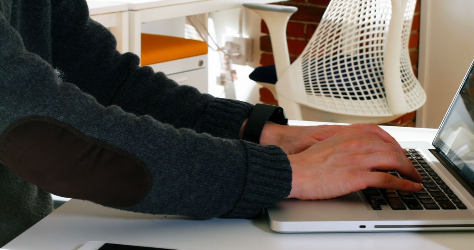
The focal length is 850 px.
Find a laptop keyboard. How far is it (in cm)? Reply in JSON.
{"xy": [419, 198], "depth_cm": 100.1}
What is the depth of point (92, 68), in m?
1.15
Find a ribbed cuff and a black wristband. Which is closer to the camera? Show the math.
Ribbed cuff: pixel (263, 180), depth ≈ 97.0 cm
Black wristband: pixel (261, 120), depth ≈ 111.0 cm
Compare the depths: 97.0 < 111.0
Answer: ribbed cuff
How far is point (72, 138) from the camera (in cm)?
92.8
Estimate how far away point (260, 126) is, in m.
1.11
